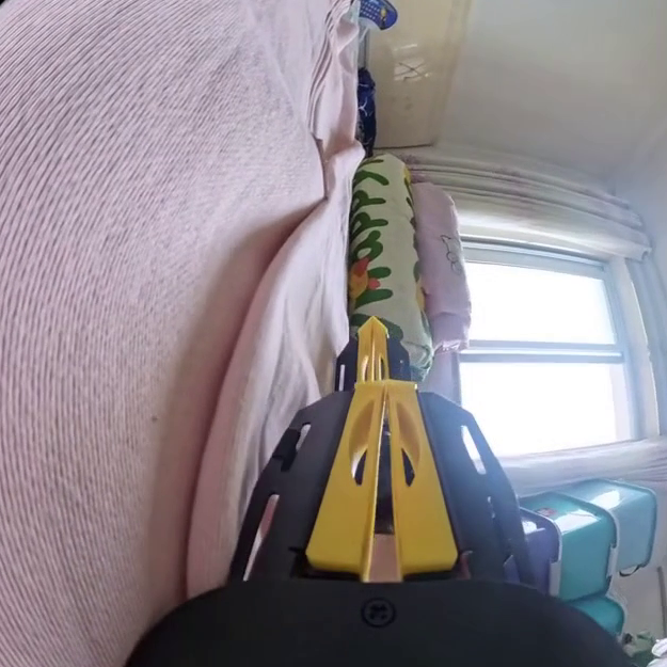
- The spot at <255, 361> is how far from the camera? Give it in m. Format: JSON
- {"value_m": 0.179}
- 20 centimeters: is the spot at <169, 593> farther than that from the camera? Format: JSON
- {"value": false}
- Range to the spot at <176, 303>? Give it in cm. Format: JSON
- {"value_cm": 15.2}
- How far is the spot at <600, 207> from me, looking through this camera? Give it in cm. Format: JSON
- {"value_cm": 164.1}
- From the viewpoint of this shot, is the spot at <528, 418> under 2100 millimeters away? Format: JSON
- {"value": true}
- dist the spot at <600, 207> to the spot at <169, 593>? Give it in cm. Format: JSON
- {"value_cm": 286.4}
